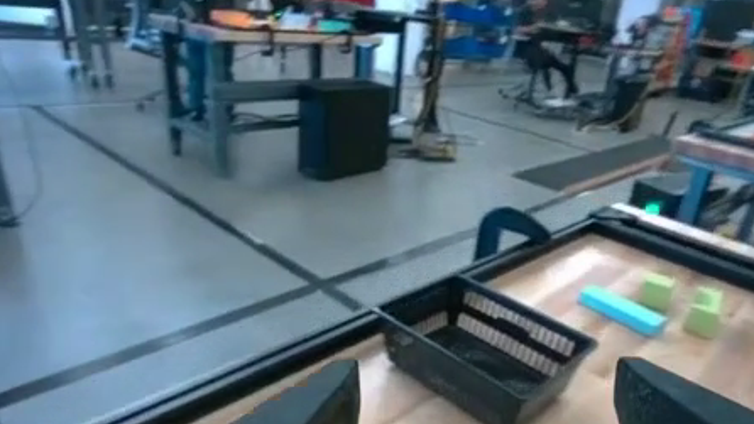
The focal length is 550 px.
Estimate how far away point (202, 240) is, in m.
2.520
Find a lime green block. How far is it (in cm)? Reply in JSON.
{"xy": [704, 316], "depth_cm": 58.4}
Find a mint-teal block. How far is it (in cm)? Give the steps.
Location: (621, 309)
Edges: (582, 291), (661, 329)
Size in pixels = sqrt((661 - 582)**2 + (329 - 291)**2) = 88 px
True size ~ 9.4 cm
Distance from the camera = focal length * true size / size in pixels = 550 * 9.4 / 88 = 58.8 cm
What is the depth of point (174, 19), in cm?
293.4
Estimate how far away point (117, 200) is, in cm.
285.5
